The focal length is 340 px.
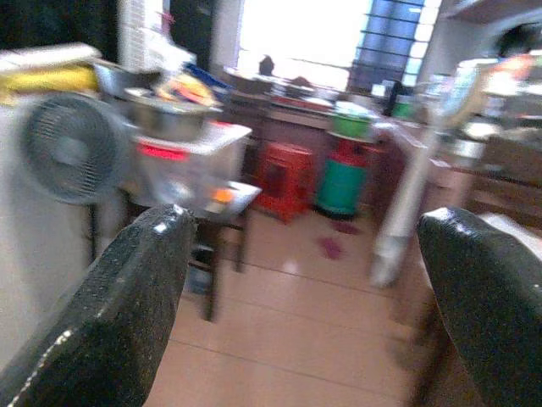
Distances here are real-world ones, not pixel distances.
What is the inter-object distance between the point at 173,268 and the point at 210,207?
1.06 meters

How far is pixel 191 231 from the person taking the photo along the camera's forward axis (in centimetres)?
9.7

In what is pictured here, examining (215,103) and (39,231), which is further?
(215,103)

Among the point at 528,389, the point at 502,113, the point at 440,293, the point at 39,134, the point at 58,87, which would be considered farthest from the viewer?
the point at 502,113

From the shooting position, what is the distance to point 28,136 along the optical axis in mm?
778

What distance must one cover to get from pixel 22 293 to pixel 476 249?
1.15m

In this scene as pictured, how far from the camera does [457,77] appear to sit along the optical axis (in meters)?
1.19

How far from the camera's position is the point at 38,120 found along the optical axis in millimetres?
773

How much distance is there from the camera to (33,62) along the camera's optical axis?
0.84m

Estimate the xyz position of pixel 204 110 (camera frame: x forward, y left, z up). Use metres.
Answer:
(1.000, 0.196, 0.249)

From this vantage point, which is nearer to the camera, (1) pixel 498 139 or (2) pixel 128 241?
(2) pixel 128 241

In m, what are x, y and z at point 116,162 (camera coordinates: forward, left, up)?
(0.779, 0.353, 0.077)

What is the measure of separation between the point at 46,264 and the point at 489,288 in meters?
1.17

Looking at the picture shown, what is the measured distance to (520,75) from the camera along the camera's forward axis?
105.2cm

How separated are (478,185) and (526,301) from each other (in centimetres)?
118.1

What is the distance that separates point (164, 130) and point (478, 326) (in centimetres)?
99.0

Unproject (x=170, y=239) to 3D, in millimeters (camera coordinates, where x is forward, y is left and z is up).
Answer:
(81, 24, -10)

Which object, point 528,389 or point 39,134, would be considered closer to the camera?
point 528,389

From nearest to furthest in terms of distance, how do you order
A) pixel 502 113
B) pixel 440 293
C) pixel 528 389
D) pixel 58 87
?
pixel 528 389, pixel 440 293, pixel 58 87, pixel 502 113

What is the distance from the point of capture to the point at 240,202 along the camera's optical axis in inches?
48.03

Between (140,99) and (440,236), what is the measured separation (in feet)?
3.27

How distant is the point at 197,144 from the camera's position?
101.0cm

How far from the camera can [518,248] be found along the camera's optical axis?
70 mm
